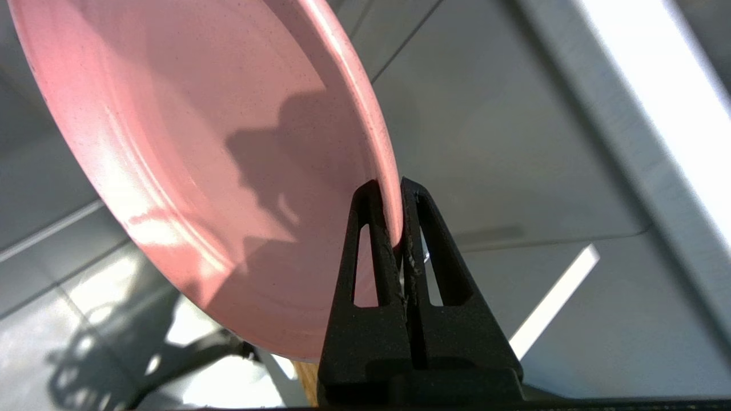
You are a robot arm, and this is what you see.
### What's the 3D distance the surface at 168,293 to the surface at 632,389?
931 millimetres

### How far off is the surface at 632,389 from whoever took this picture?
543 millimetres

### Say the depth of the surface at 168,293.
884 millimetres

